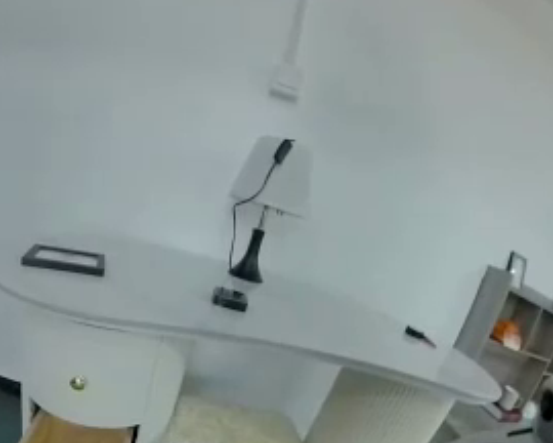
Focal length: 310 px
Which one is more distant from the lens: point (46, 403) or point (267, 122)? point (267, 122)
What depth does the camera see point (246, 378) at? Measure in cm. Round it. 103
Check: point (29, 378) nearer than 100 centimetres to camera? Yep
